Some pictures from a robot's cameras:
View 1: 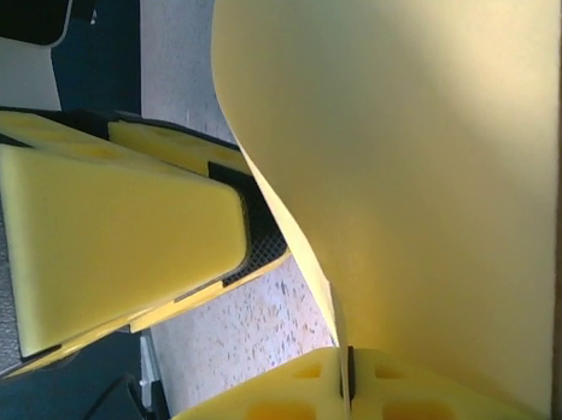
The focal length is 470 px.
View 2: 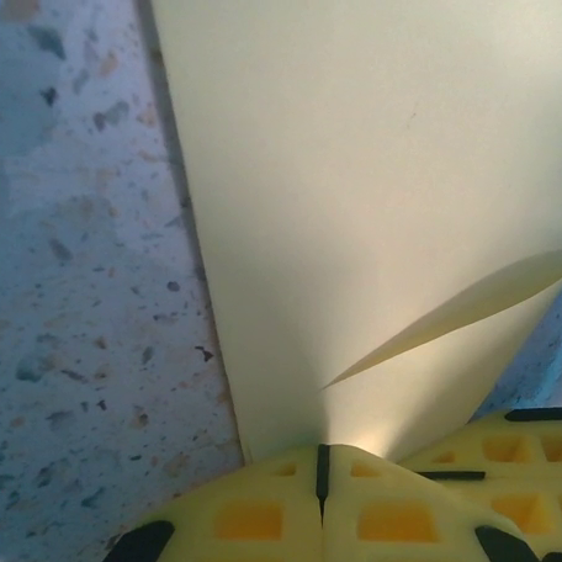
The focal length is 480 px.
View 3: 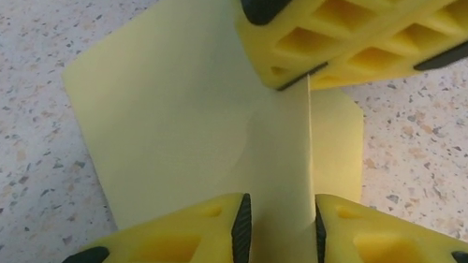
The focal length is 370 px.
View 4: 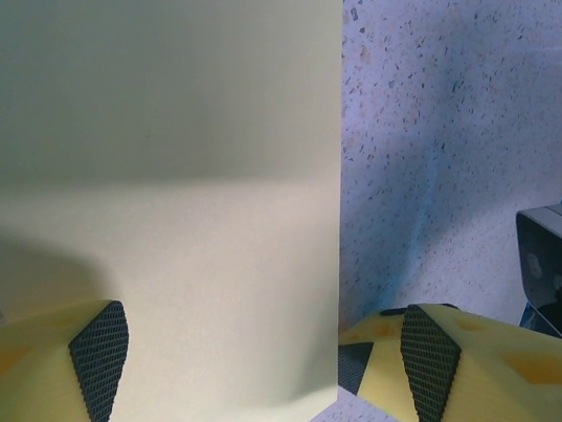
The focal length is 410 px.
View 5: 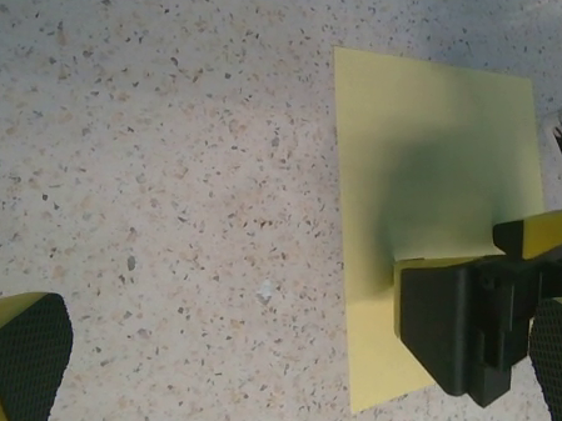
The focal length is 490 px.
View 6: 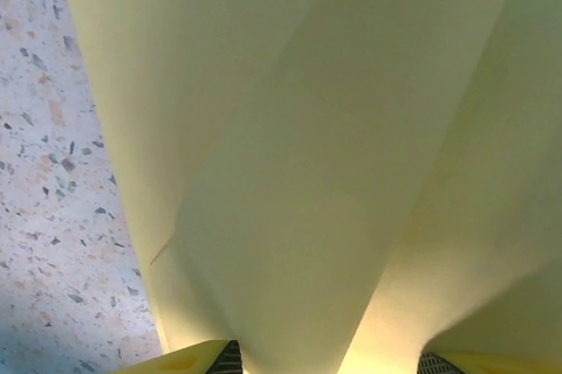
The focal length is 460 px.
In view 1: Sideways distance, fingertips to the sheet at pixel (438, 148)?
Maybe 1.5cm to the right.
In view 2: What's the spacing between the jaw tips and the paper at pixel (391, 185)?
I'd put it at 5.5cm.
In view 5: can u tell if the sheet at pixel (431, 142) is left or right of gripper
Confirmed: right.
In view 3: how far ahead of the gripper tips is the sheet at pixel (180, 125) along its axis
About 4.6cm, forward only.
